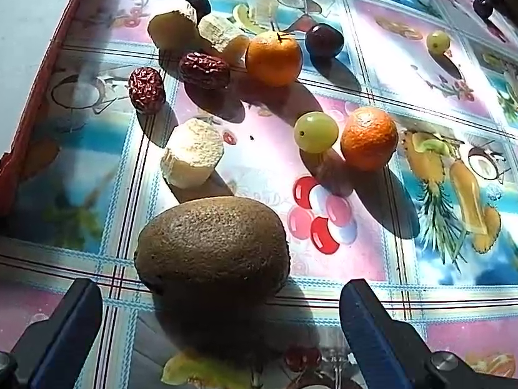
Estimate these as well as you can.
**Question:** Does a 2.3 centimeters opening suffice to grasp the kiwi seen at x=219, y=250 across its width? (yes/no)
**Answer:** No.

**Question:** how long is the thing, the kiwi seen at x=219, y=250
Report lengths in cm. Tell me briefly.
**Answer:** 6 centimeters, roughly.

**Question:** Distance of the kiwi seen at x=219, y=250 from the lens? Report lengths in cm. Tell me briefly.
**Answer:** Approximately 14 centimeters.

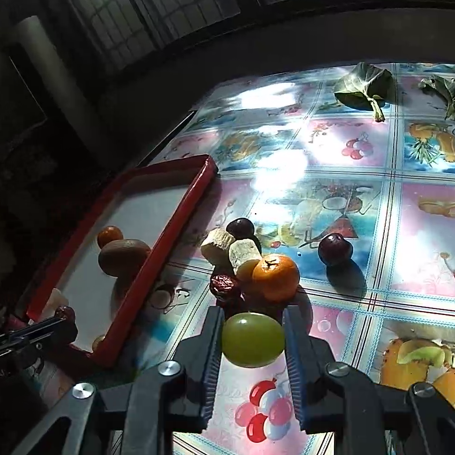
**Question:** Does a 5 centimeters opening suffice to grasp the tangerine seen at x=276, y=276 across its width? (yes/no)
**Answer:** Yes.

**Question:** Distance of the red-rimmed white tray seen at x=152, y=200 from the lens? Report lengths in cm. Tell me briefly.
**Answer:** Approximately 40 centimeters.

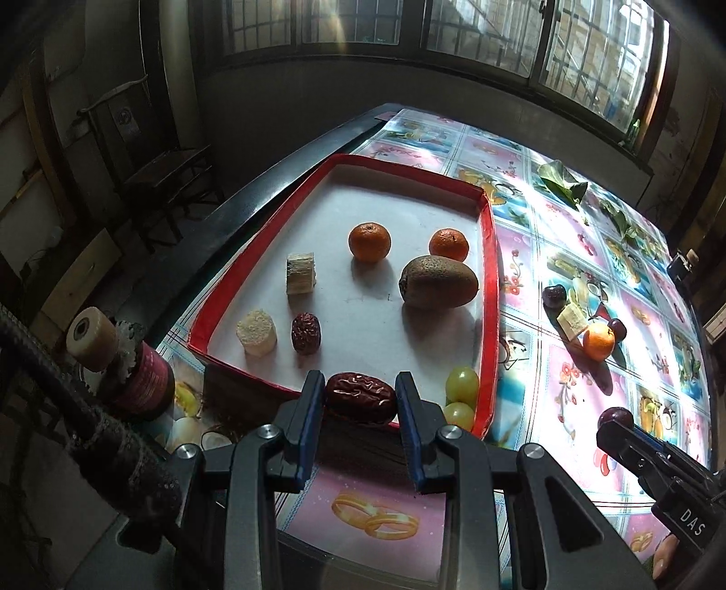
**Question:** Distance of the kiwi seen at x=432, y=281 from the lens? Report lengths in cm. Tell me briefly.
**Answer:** Approximately 19 centimeters.

